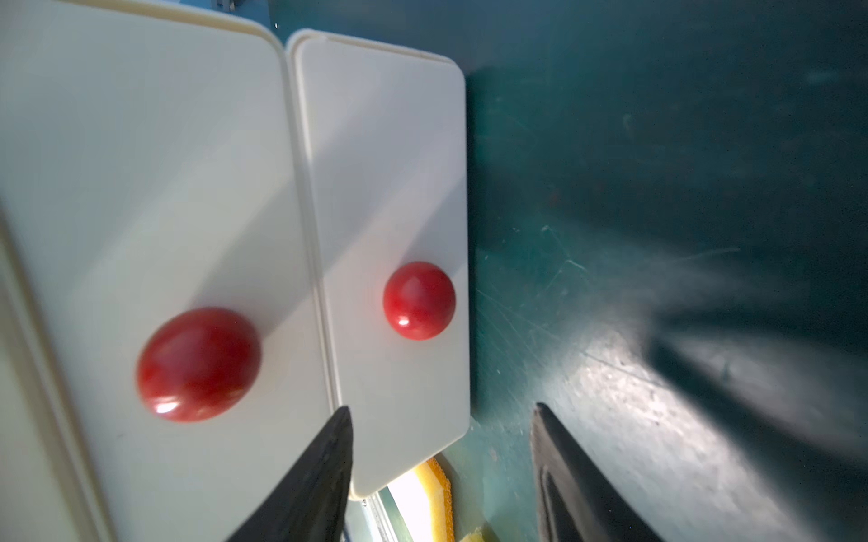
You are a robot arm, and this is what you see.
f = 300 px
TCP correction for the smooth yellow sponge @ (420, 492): 11 mm left, 154 mm down
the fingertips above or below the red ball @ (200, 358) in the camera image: below
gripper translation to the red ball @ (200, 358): 67 mm left, 25 mm up, 2 mm forward
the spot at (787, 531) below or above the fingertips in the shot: below
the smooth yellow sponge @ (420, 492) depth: 220 mm
